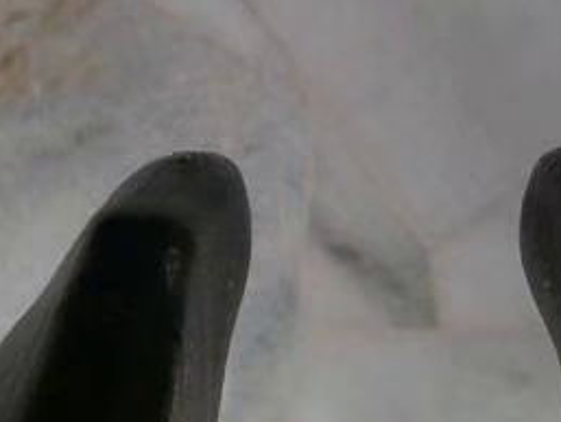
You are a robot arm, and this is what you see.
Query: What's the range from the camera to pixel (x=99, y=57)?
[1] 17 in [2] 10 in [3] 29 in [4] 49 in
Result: 3
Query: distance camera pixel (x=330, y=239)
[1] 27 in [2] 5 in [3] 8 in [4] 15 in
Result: 1
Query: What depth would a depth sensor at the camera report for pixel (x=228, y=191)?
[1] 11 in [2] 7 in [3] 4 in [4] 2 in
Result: 3
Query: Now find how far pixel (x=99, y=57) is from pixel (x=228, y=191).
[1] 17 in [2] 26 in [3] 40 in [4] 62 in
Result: 2
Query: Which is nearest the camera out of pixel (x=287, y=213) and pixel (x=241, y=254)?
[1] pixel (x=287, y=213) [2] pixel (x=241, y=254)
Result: 2
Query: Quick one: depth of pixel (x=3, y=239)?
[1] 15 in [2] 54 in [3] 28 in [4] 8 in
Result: 3
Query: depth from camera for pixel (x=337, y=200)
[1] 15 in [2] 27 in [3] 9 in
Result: 2
